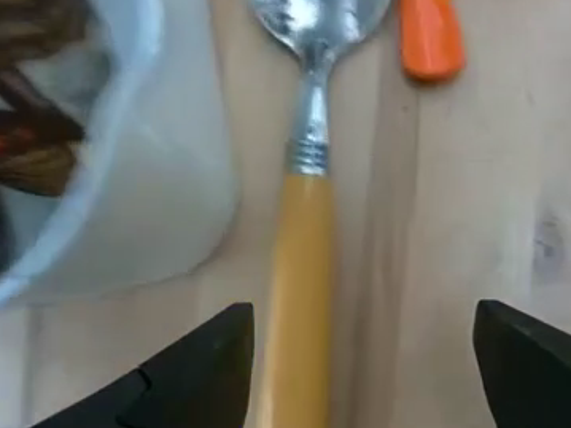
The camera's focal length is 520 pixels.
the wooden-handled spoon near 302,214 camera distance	0.135 meters
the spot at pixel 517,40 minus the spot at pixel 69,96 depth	0.031 meters
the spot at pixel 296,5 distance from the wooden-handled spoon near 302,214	0.056 meters
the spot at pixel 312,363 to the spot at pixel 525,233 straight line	0.065 meters
